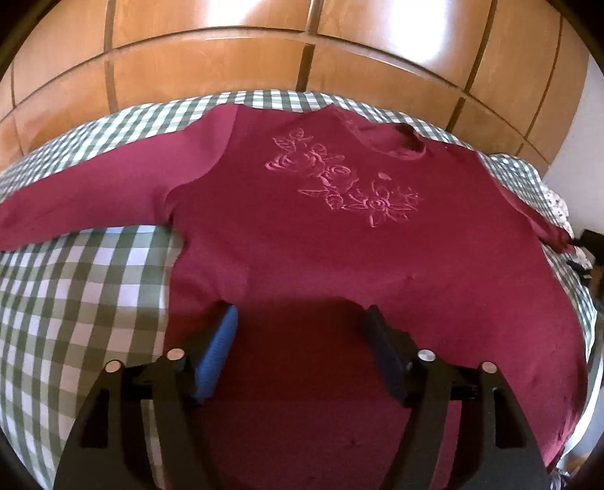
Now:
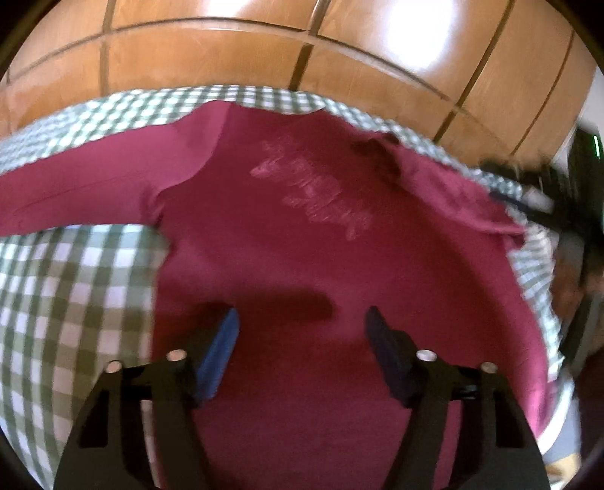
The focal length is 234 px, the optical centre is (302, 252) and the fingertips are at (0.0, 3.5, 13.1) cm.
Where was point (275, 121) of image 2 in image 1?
[285, 120]
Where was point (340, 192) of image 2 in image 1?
[356, 181]
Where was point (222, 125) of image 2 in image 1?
[232, 126]
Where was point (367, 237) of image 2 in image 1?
[387, 223]
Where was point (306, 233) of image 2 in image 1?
[323, 222]
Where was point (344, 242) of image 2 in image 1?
[363, 229]
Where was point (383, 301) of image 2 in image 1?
[405, 291]
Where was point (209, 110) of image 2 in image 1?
[218, 114]
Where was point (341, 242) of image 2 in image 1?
[359, 230]
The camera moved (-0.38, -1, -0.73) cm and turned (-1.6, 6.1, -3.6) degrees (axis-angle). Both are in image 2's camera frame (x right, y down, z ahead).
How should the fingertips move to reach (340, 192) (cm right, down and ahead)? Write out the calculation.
Match in image 1: (356, 181)
Lens distortion: too large to triangulate
Depth by eye ≈ 19.1 cm
Right of the camera ≈ 3.2 cm
Down from the camera ≈ -5.1 cm
From the fingertips = (right, down, depth) − fingertips = (3.2, -5.1, 19.1) − (0.0, 3.5, 13.1) = (3.2, -8.6, 6.0) cm
Between the fingers? no
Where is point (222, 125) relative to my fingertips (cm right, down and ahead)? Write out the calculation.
Match in image 1: (232, 126)
Lens distortion: noticeable, but triangulation still works here
Without the rotation = (232, 126) rotated by (1.6, -6.1, 3.6) degrees = (211, 107)
Disparity in y = 107 − 125 = -18 px
Pixels from centre = 107 − 252 = -145 px
Depth = (focal length × move down − pixels from centre × move ahead) ÷ disparity = (234 × (-1) − (-145) × (-0.73)) ÷ (-18) = (-234 − 105.85) ÷ (-18) = -339.85 ÷ (-18) = 18.9 cm
Right of the camera ≈ -7.5 cm
Down from the camera ≈ -12.1 cm
From the fingertips = (right, down, depth) − fingertips = (-7.5, -12.1, 18.9) − (0.0, 3.5, 13.1) = (-7.5, -15.6, 5.8) cm
Between the fingers? no
